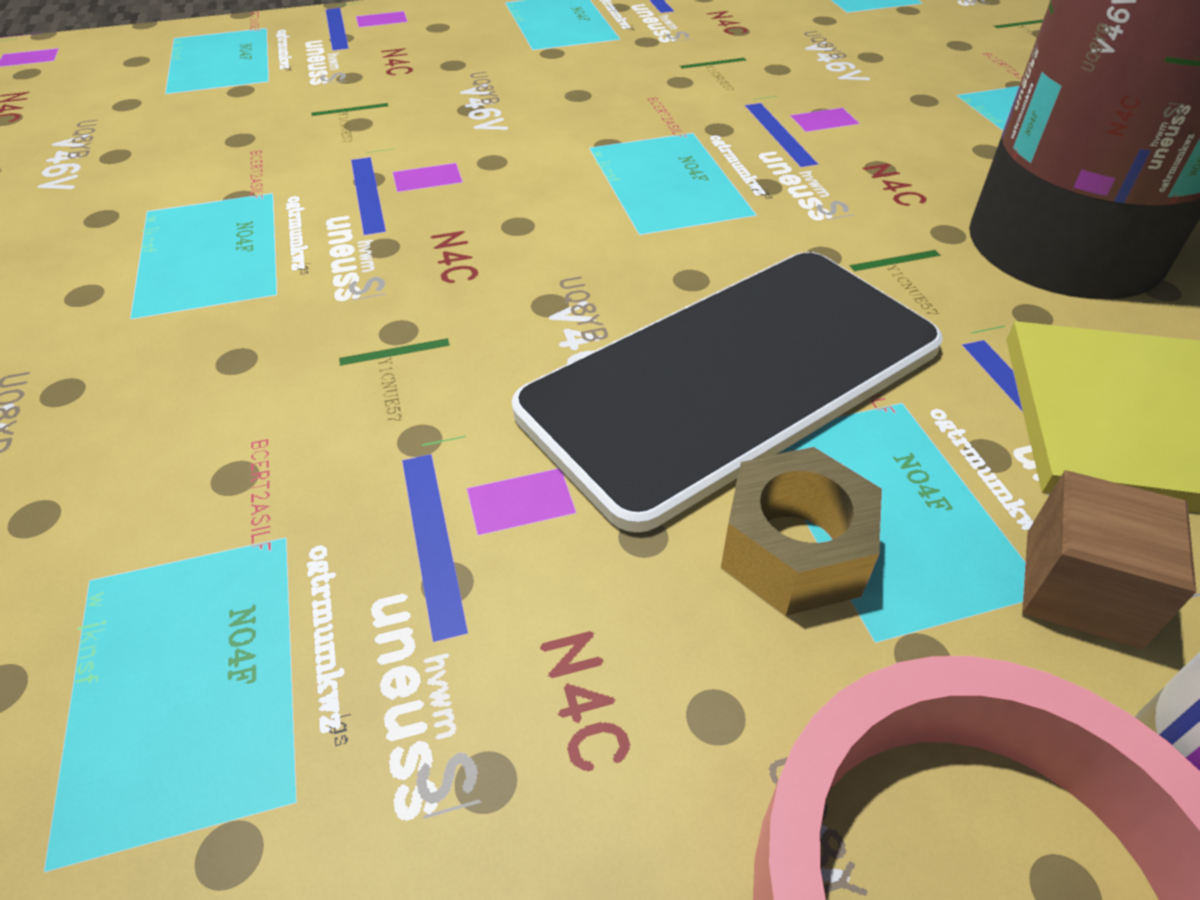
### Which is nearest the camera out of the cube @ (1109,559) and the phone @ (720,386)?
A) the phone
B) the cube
B

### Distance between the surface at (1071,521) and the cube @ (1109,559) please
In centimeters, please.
1.2 centimetres

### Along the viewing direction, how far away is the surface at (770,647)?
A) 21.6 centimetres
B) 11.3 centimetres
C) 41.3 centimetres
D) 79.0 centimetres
A

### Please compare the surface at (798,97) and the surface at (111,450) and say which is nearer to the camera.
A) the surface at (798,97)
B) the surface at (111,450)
B

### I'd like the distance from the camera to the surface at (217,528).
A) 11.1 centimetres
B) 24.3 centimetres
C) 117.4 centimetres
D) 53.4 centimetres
B

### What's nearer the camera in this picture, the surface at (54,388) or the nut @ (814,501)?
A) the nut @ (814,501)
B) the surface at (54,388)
A

